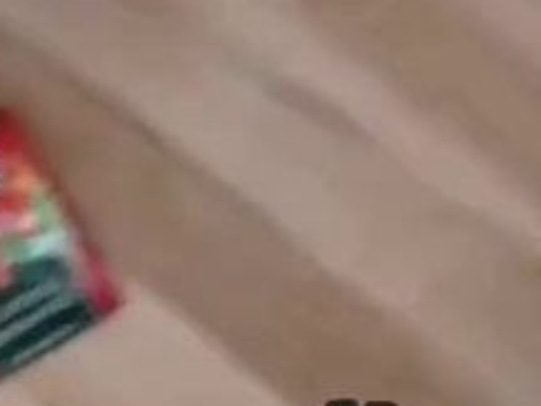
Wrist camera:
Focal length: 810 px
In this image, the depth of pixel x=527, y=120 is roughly 25 centimeters.
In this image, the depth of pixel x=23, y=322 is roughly 27 centimeters.
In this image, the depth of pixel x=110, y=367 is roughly 27 centimeters.
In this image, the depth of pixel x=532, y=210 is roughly 25 centimeters.
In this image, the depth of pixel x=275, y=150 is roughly 26 centimeters.
